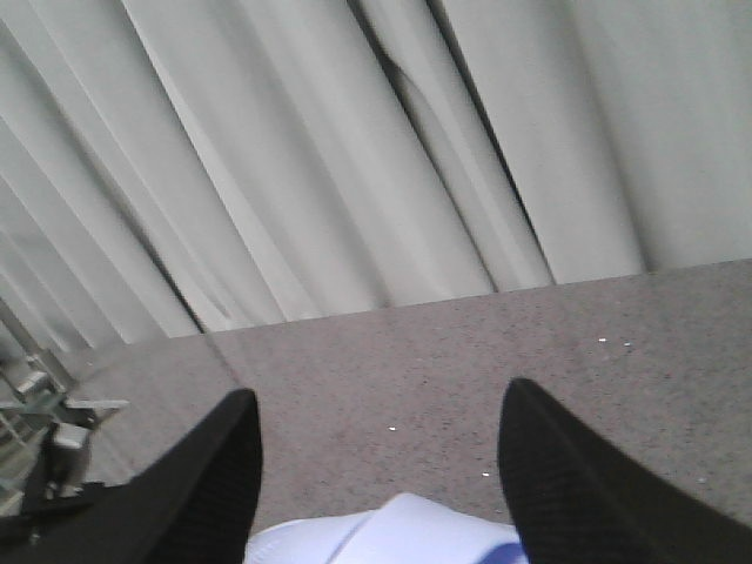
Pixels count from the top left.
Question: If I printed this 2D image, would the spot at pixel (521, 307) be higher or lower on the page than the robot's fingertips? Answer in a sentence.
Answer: The spot at pixel (521, 307) is higher in the 2D image.

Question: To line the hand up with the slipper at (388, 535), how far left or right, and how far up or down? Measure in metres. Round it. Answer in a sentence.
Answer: Lining up the fingers on the slipper at (388, 535) means moving them 0.01 m to the right and 0.18 m down.

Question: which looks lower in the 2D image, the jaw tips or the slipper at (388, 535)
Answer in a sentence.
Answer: The slipper at (388, 535) is lower in the 2D image.

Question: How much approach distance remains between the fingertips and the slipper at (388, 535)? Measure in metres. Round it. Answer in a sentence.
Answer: The fingertips would come level with the slipper at (388, 535) after a forward move of 0.15 m.

